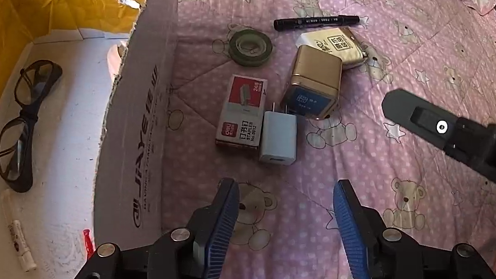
Vertical direction in the photo, the white charger to the tin at column 315, row 80: up.
Left/right direction to push the cardboard box at column 139, row 103 to the white charger: right.
In distance from the camera, the cardboard box at column 139, row 103 compared with the tin at column 315, row 80 is closer.
From the camera's view, relative to the cardboard box at column 139, row 103, the tin at column 315, row 80 is on the right.
depth from camera, the white charger vs the cardboard box at column 139, row 103: farther
